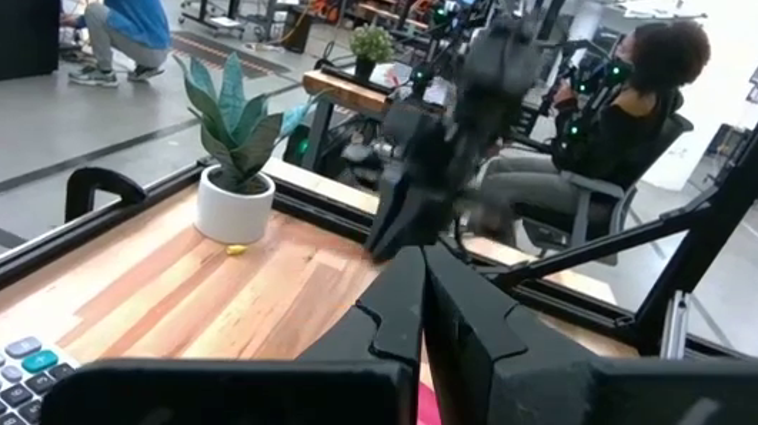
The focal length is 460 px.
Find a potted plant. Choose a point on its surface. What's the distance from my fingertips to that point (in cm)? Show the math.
Where the fingertips would meet: at (429, 270), depth: about 11.0 cm
Potted plant: at (370, 43), depth: about 195.3 cm
Forward = object depth - fingertip depth = 195.3 - 11.0 = 184.3 cm
Right of the fingertips: about -8.0 cm
Down from the fingertips: about -63.6 cm
Straight-line distance = sqrt(forward^2 + right^2 + down^2) = sqrt(184.3^2 + (-8.0)^2 + (-63.6)^2) = 195.1 cm
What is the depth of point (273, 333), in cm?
51.6
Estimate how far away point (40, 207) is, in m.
1.953
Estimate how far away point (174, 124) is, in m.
3.124
